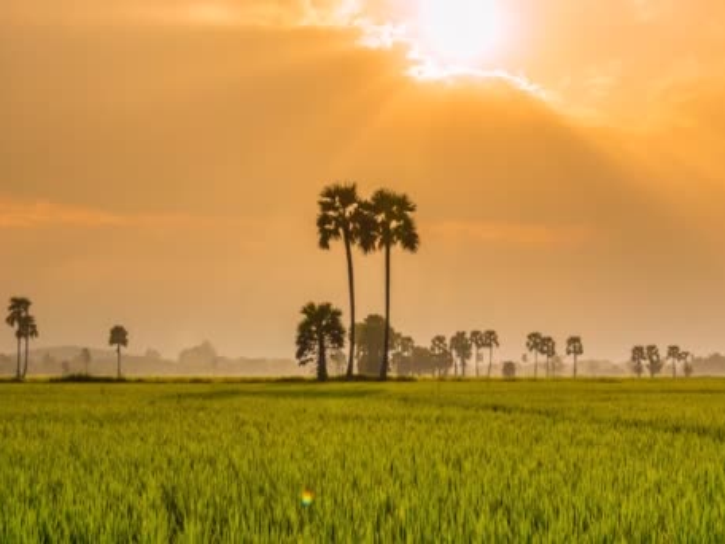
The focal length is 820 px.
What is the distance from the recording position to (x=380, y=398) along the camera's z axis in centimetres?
3400

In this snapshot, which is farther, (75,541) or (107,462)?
(107,462)

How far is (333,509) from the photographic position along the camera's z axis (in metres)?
6.20

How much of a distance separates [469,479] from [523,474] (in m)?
0.67

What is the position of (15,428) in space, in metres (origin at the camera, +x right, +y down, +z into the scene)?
(-6.77, 3.05, 16.09)

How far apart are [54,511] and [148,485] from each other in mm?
1331

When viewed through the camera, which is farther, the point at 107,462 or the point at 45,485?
the point at 107,462

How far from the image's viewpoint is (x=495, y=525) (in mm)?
5448

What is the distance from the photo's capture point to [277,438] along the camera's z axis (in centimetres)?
1321

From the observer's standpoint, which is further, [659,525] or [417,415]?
[417,415]

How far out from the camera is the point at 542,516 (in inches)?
237

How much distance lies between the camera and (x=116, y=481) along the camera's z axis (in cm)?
792

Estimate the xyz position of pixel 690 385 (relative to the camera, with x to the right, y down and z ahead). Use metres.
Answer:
(24.65, 8.54, 61.67)

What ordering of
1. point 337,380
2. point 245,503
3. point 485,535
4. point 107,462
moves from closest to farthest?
point 485,535, point 245,503, point 107,462, point 337,380

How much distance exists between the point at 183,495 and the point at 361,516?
203 cm

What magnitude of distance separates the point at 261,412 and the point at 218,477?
14374 mm

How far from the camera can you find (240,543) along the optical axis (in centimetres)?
495

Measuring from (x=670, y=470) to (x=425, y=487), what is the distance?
306 centimetres

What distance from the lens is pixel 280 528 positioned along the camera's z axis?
5.64m

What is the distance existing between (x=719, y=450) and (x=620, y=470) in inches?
126

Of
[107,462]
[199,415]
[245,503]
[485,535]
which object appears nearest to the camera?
[485,535]

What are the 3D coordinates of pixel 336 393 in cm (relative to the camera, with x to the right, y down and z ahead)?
(-134, 622, 4207)

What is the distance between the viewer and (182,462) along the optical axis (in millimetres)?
9864
